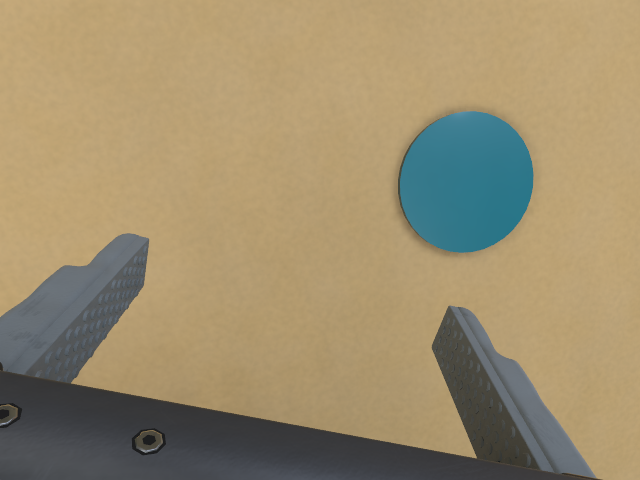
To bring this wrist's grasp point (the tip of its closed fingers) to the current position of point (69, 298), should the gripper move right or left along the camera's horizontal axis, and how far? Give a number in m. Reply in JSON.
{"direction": "left", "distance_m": 0.055}

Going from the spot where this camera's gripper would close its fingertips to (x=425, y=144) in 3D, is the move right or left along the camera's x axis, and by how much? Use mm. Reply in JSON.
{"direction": "right", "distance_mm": 81}

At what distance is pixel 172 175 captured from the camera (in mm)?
291

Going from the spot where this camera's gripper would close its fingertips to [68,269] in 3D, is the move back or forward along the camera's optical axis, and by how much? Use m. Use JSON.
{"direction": "back", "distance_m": 0.041}

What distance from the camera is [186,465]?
6.3 centimetres

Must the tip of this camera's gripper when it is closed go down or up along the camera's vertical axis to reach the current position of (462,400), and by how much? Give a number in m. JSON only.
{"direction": "down", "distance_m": 0.030}

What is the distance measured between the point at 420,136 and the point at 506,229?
0.311 ft

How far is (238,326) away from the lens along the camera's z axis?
0.314 m

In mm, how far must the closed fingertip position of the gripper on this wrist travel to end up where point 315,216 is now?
149

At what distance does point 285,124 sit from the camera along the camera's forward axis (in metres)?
0.295

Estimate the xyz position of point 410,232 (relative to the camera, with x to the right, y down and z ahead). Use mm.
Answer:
(66, -5, 319)

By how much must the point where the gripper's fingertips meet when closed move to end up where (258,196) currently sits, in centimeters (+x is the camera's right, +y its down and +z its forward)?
(-3.4, -5.0, 13.7)

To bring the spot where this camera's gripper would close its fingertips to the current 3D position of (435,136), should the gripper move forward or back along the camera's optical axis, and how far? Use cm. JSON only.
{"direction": "forward", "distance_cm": 14.1}

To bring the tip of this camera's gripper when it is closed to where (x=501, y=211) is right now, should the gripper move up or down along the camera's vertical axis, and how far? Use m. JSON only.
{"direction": "up", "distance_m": 0.041}

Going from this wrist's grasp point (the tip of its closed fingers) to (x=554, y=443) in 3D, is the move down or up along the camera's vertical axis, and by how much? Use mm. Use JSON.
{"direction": "down", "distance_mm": 29}

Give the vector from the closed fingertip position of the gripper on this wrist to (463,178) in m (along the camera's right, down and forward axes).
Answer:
(0.110, -0.064, 0.148)

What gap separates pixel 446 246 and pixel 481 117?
0.093 metres

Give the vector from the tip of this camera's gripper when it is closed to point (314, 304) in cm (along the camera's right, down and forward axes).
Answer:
(0.4, 2.6, 15.5)

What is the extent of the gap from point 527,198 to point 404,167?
9.6 centimetres

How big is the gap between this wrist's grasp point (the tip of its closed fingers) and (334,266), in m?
0.153
